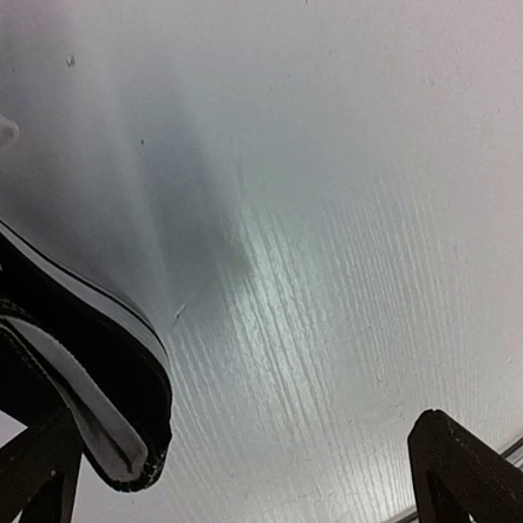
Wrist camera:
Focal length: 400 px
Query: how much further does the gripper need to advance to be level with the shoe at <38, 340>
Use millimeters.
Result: About 26 millimeters.
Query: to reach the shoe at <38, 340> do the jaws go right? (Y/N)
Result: N.
